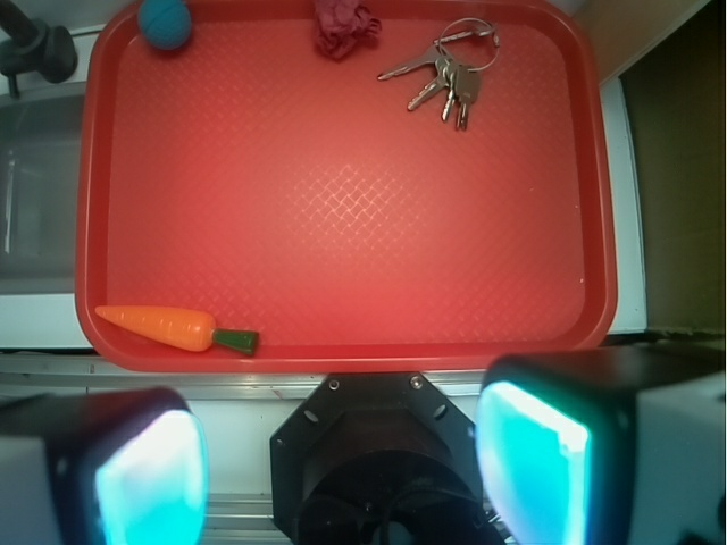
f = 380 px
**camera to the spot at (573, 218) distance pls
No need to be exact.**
~300 mm

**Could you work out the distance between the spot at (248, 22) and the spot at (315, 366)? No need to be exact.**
~292 mm

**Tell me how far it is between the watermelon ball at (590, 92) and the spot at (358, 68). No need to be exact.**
can't see any watermelon ball

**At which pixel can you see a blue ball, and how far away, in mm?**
(166, 23), 283 mm

